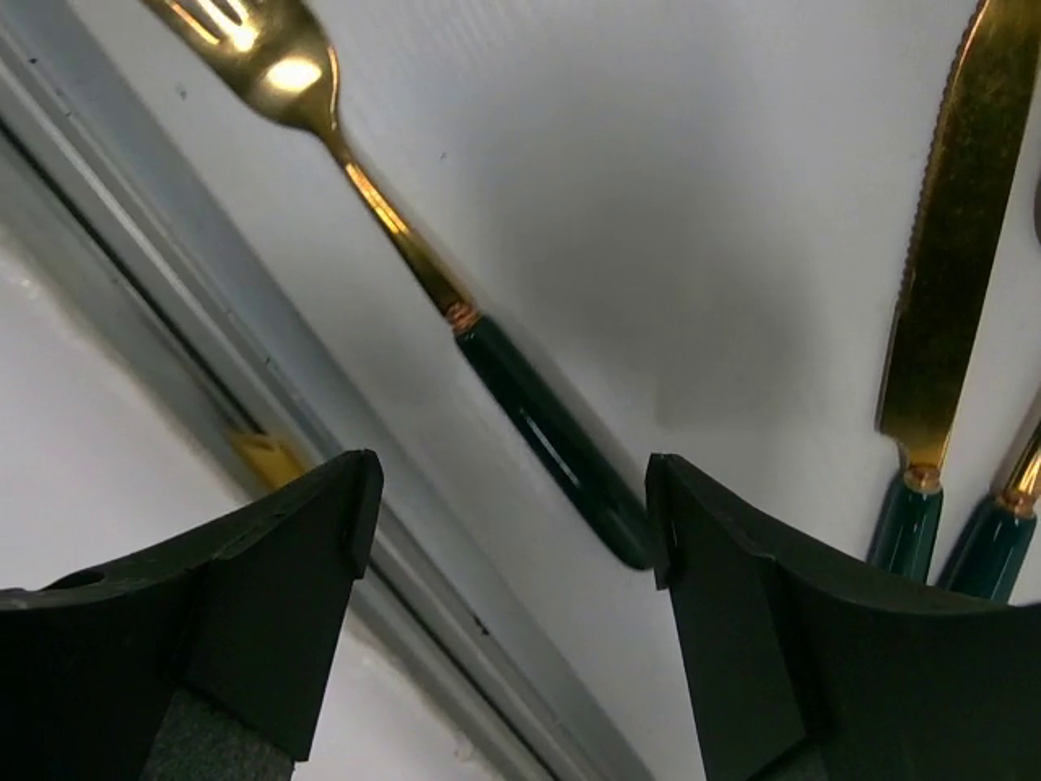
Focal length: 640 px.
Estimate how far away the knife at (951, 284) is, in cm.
13.1
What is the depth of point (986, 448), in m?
0.153
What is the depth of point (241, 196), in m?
0.142
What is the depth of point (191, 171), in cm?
14.1
